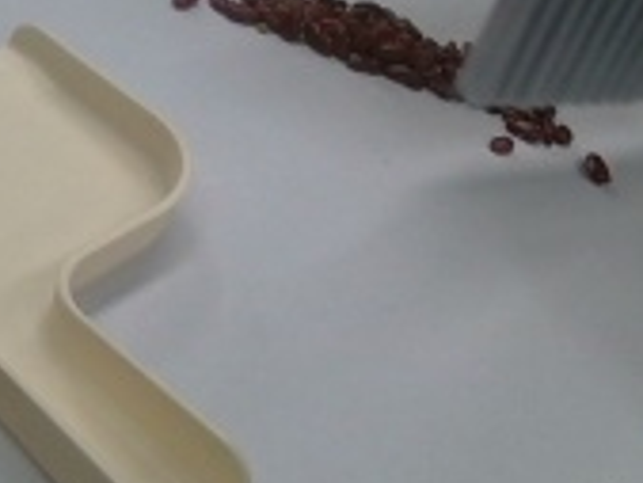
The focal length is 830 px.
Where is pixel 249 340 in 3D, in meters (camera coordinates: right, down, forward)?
(-0.021, 0.027, 0.230)

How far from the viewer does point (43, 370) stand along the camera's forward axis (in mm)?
199

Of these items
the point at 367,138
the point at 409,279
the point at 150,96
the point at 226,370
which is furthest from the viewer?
the point at 367,138

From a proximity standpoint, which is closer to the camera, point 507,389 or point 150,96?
point 507,389

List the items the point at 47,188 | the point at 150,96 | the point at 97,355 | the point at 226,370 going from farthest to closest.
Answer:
the point at 150,96 → the point at 47,188 → the point at 226,370 → the point at 97,355

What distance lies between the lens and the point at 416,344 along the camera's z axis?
0.251m

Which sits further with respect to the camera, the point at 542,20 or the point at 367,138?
the point at 367,138

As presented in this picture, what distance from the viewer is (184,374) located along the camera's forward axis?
0.705ft

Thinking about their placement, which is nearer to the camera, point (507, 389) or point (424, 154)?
point (507, 389)

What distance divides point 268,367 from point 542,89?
0.142 meters

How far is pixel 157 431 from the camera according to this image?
0.191 meters

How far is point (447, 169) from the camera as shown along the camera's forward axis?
321 millimetres

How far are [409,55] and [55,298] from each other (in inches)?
8.71

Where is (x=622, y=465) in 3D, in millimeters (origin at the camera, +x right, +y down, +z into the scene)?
(81, 61, 244)

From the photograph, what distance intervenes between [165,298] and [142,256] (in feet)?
0.053

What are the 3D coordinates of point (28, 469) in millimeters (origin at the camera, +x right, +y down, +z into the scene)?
(-66, 51, 183)

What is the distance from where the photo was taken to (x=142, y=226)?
224mm

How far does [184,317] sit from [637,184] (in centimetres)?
21.6

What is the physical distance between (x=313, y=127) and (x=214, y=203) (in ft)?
0.214

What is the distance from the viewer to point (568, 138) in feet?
1.191

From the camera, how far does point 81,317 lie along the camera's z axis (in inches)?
7.69

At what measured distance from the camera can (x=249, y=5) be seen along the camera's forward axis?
36.3 centimetres

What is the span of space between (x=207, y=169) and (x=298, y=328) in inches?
2.71
